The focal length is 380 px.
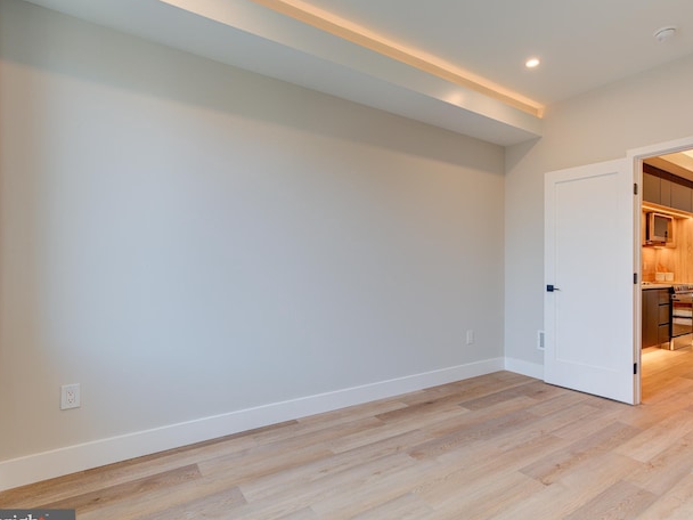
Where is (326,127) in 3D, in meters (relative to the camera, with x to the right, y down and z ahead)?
(-0.15, -1.03, 2.96)

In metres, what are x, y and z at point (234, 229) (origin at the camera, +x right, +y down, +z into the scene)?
(-0.76, -0.20, 2.57)

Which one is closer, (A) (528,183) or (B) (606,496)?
(B) (606,496)

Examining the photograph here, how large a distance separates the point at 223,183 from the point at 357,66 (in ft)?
3.90

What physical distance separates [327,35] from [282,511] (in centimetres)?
270

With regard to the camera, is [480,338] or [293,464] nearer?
[293,464]

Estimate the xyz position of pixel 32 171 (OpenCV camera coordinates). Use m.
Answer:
(-1.64, -0.46, 2.00)

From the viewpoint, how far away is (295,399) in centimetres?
281

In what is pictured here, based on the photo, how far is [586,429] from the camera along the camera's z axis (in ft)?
8.54

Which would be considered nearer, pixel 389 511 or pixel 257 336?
pixel 389 511

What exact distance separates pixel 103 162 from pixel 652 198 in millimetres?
6015

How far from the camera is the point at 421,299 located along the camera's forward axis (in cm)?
350

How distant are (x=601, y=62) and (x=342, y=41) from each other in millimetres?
2108

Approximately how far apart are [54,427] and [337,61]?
2.71 m

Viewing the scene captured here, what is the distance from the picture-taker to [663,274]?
6.16 metres

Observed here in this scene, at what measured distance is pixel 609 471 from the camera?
81.0 inches

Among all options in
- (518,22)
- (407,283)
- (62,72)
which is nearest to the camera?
(62,72)

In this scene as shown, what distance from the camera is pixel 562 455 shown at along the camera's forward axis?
2236mm

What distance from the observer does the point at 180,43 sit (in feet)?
7.64

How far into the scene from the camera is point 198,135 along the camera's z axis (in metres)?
2.46

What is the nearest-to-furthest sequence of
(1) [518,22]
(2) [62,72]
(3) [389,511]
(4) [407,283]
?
(3) [389,511]
(2) [62,72]
(1) [518,22]
(4) [407,283]

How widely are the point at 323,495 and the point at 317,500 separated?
0.04 meters

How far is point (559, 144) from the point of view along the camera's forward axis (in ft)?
12.1
